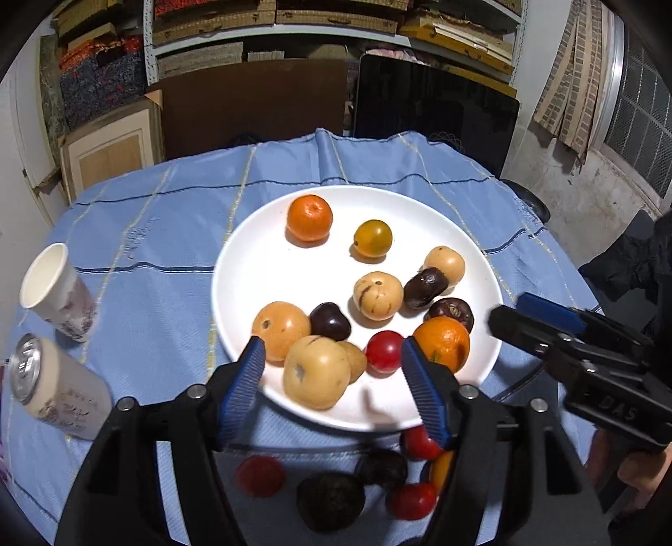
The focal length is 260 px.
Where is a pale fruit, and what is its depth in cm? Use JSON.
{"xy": [315, 371], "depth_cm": 13.5}
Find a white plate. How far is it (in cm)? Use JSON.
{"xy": [261, 252], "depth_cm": 24.1}
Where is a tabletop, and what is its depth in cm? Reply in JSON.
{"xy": [147, 235], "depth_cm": 26.6}
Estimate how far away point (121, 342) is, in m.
0.175
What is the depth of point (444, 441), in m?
0.061
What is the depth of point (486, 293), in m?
0.216
